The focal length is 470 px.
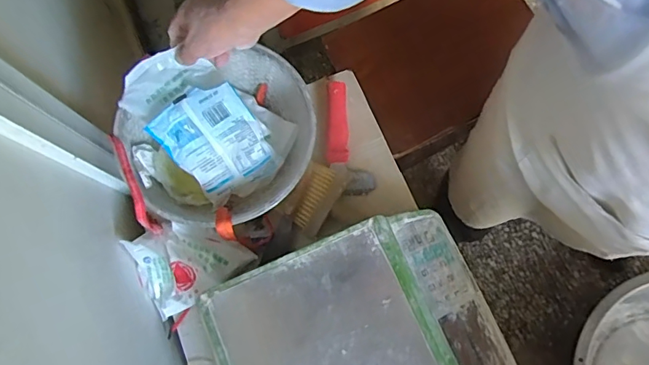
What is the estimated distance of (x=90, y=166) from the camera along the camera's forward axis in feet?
1.87

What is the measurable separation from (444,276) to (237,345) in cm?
26.1

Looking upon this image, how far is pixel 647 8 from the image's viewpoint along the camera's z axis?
206mm

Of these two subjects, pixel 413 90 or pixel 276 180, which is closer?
pixel 276 180

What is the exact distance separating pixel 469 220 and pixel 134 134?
0.56m

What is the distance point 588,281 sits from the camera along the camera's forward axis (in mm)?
1218

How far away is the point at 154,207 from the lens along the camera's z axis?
563 mm

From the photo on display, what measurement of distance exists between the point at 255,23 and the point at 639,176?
0.37 meters

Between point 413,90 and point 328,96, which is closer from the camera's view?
point 328,96

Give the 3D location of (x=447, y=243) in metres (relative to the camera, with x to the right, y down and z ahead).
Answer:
(0.158, 0.079, 0.603)

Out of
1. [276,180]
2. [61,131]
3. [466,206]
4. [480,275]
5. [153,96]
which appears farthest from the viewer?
[480,275]

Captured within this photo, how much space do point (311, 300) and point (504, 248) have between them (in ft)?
2.89

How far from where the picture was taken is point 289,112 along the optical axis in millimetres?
660

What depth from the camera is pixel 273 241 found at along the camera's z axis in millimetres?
632

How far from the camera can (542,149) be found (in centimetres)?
50.8

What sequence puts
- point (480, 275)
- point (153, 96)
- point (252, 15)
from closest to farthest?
point (252, 15), point (153, 96), point (480, 275)

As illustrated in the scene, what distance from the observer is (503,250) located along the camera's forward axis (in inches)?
49.15

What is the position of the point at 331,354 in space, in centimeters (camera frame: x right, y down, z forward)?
(0.8, 18.7, 50.9)

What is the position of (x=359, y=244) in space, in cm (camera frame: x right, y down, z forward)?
(4.1, 7.2, 53.8)

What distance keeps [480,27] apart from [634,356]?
0.91 metres

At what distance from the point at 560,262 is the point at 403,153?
700 millimetres

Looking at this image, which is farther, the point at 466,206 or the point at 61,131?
the point at 466,206

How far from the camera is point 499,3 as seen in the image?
850 mm
